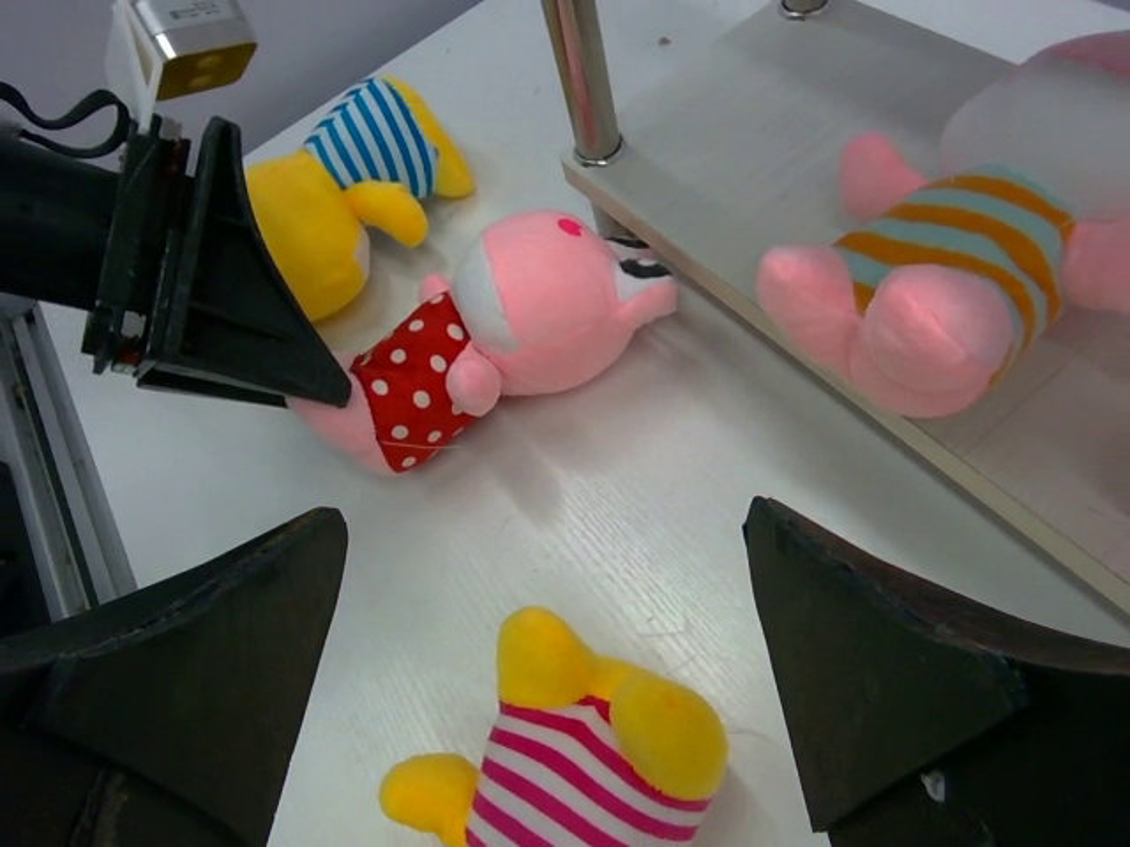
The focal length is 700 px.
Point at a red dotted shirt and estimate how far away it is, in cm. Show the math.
Location: (401, 374)
Edges: (399, 326), (444, 444)
Apparent size = √((444 − 399)² + (444 − 326)²) = 126 px
Actual size ≈ 6.3 cm
Depth = focal length × actual size / apparent size = 700 × 6.3 / 126 = 35.0 cm
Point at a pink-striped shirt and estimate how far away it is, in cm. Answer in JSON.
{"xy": [558, 786], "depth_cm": 23.3}
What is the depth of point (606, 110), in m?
0.357
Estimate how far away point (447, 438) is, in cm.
35.6
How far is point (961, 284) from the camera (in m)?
0.200
